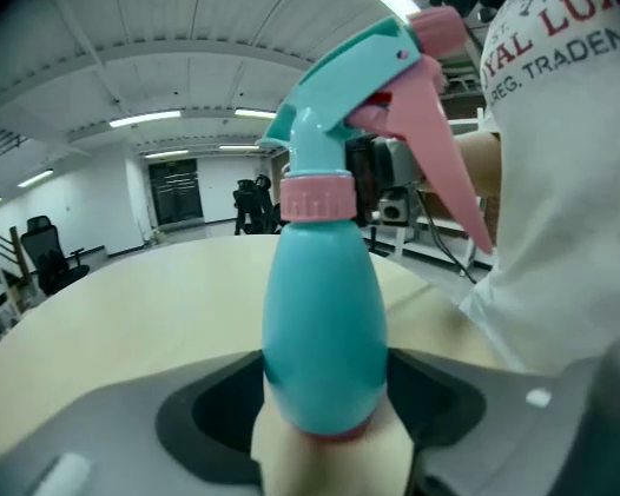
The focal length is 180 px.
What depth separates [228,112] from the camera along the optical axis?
3173 mm

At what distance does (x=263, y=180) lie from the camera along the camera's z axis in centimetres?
202.3

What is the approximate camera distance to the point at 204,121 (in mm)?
3597

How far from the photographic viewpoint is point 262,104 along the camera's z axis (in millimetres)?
3240

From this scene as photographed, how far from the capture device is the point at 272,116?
306.5cm

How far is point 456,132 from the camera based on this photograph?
5.798 ft
